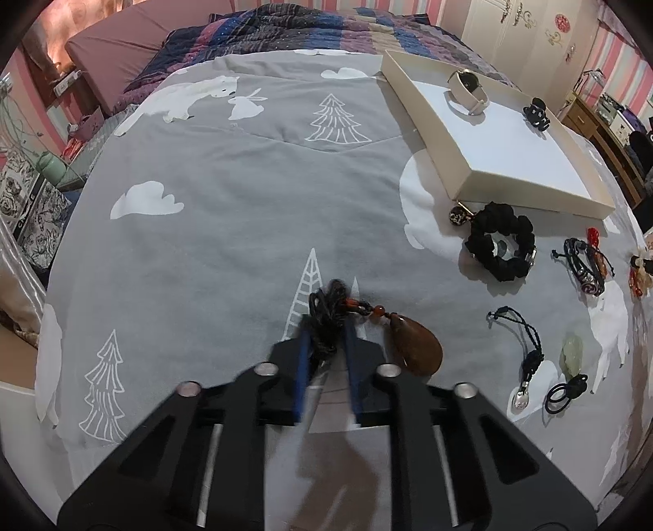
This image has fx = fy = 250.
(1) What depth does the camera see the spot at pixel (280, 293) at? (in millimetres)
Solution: 133
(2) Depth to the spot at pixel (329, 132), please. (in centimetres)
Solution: 19.3
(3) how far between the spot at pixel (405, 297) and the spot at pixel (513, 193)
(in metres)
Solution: 0.130
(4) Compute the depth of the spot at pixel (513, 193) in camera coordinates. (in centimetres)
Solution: 15.6
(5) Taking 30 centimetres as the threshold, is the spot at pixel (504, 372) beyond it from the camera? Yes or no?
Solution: no
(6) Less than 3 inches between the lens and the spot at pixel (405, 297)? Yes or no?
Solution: no
